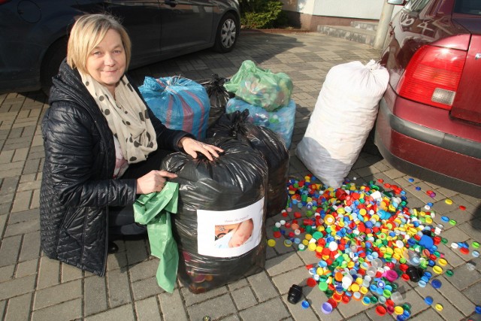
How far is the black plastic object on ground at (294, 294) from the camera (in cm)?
186.3
